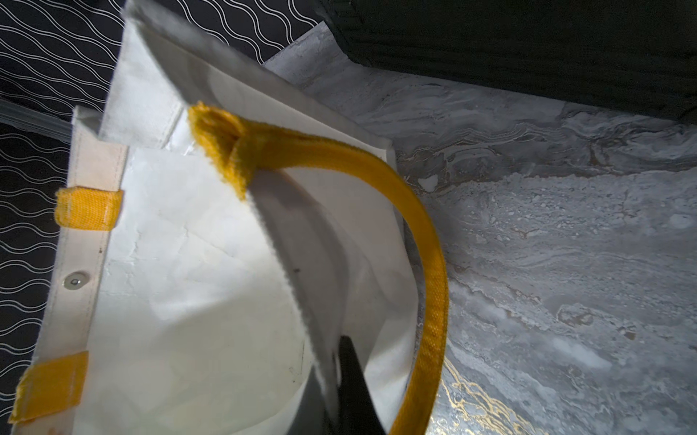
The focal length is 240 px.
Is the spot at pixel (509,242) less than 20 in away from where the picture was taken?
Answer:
yes
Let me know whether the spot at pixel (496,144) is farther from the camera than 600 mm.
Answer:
no
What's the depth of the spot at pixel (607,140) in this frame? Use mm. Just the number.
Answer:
201
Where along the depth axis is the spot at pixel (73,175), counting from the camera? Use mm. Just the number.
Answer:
181
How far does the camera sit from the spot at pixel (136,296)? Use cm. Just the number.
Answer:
24.2
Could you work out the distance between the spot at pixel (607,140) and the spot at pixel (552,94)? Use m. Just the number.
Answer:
0.057
